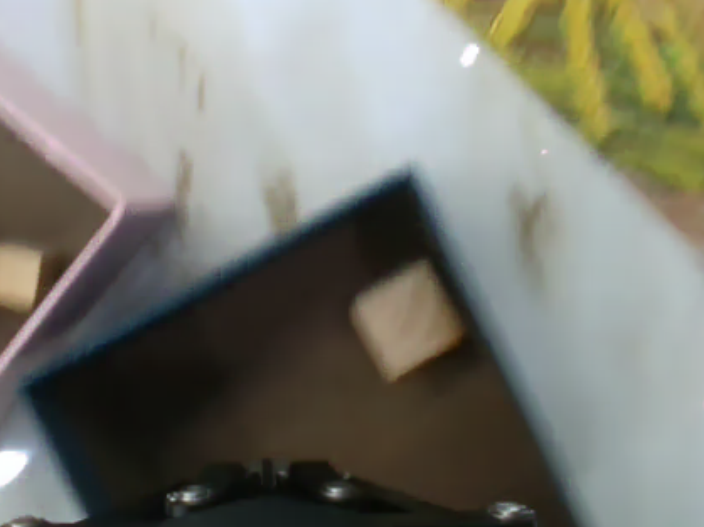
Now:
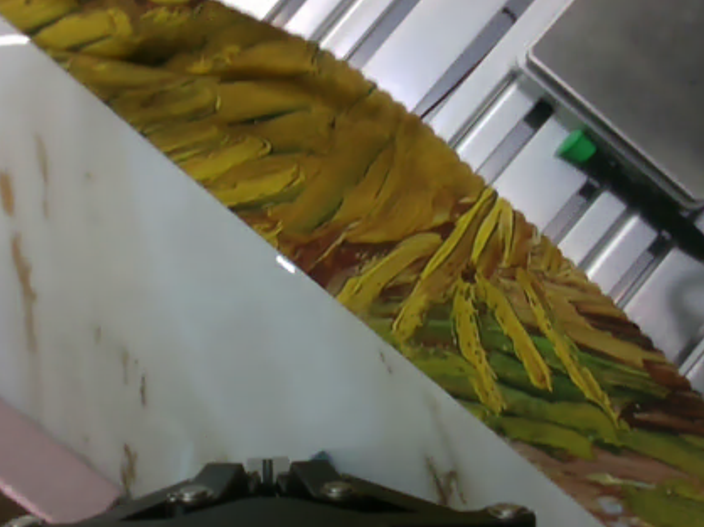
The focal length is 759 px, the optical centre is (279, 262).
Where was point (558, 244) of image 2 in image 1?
out of view
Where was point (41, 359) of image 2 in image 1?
[90, 48]
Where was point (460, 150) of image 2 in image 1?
out of view
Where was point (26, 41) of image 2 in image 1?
out of view
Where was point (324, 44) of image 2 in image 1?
out of view
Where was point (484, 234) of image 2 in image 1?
out of view
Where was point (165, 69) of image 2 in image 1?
out of view
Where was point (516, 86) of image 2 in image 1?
out of view
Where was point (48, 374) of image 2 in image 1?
[97, 66]
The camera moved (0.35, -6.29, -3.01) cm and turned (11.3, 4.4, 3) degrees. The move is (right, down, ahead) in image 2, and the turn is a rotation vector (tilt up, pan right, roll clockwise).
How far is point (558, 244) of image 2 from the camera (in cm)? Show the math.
In image 1: out of view, so can't triangulate
Estimated depth ≈ 34.2 cm
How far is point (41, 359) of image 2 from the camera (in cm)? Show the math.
In image 1: (90, 48)
Lens distortion: small
Corrected for the turn = (90, 48) rotated by (-11.3, -4.4, -3) degrees = (27, 211)
Shift in y = 211 - 359 = -148 px
Pixels from centre = 211 - 262 = -51 px
Depth = (focal length * move down - pixels from centre * move ahead) / shift = (759 * (-6.29) - (-51) * (-3.01)) / (-148) = (-4774.11 - 153.51) / (-148) = -4927.62 / (-148) = 33.3 cm
